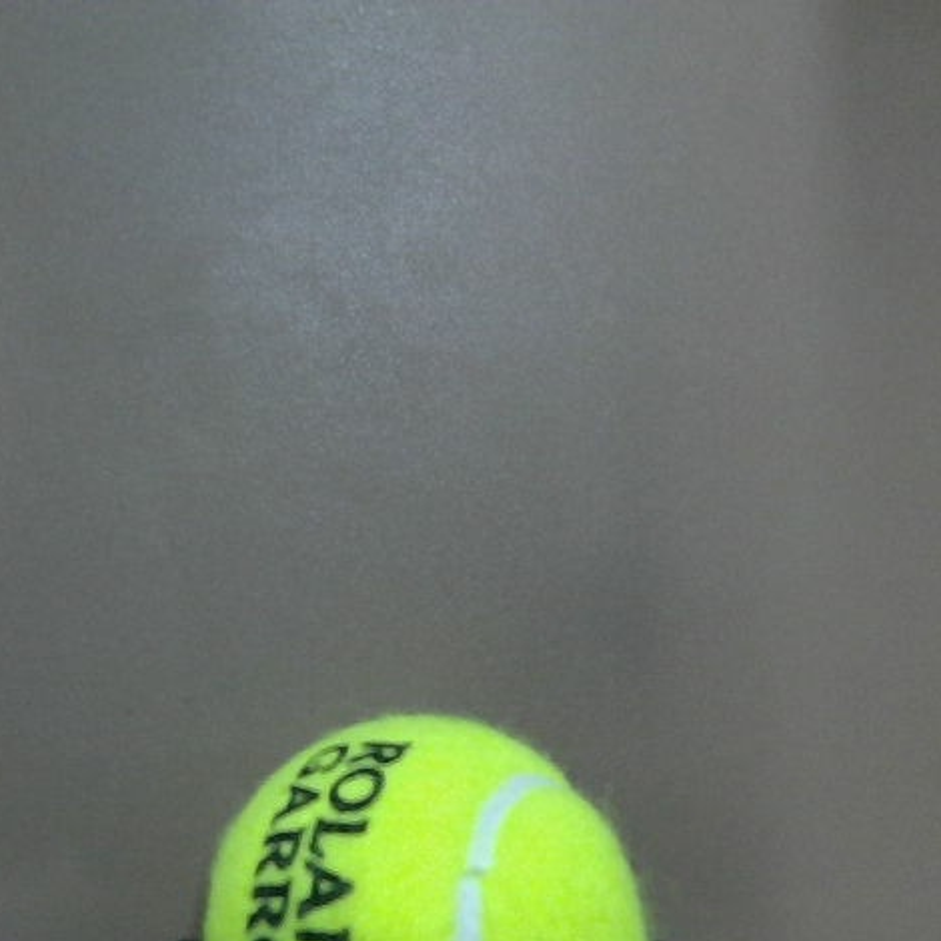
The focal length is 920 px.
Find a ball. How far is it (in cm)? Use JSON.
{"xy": [421, 835], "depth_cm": 12.4}
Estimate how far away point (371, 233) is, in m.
0.200
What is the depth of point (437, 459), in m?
0.193
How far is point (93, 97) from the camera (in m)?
0.201
